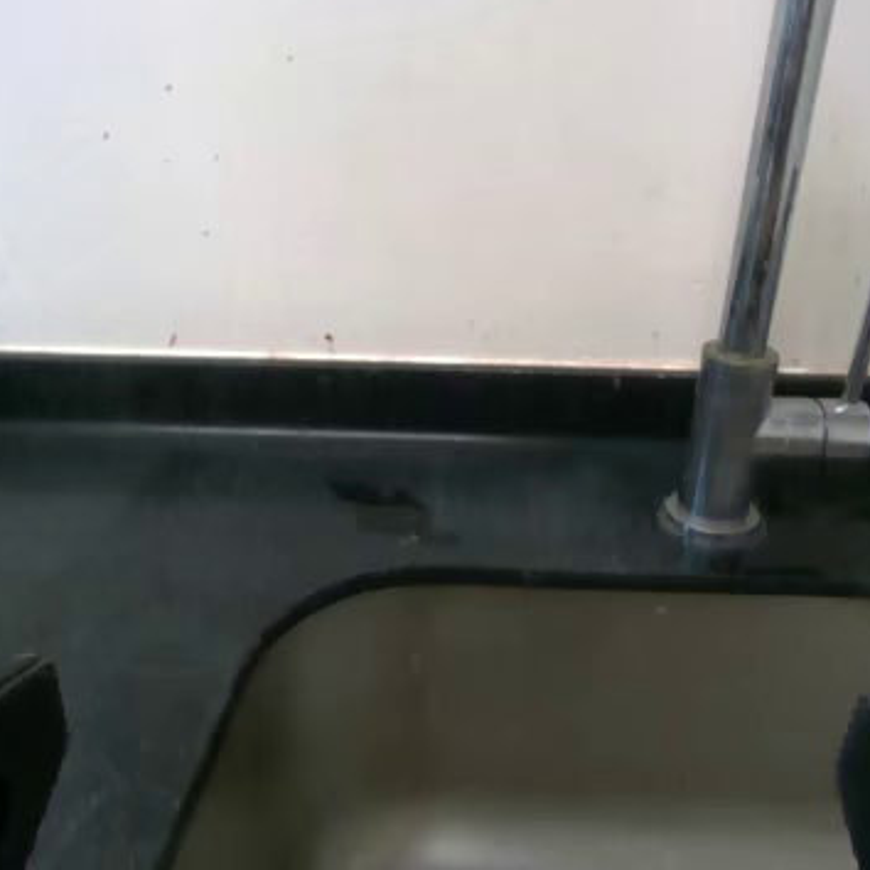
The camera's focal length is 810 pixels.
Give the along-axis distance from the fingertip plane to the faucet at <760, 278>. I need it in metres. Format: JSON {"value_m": 0.294}
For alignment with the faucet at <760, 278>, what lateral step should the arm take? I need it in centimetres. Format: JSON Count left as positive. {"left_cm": -13.7}
